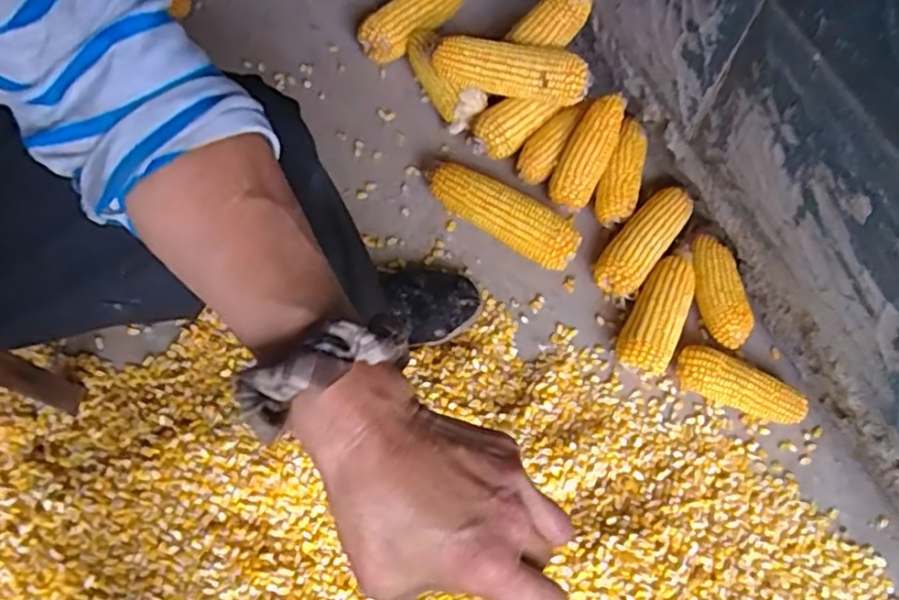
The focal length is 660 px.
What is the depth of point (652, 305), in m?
0.748
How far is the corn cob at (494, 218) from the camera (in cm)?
80.0
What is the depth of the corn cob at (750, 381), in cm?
76.1
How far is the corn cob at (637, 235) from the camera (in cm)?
80.4
